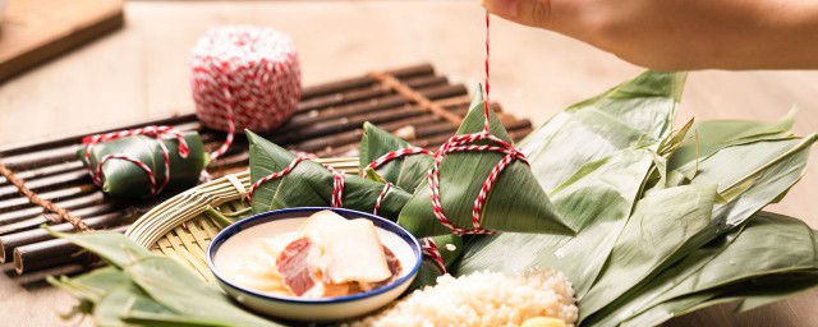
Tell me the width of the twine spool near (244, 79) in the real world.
8.8 centimetres.

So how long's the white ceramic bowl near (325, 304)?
11.3 centimetres.

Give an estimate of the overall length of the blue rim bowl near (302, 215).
12.3 centimetres.

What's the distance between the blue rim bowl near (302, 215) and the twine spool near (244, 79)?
25.9 centimetres.

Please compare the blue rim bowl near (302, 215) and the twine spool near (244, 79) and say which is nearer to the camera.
The blue rim bowl.

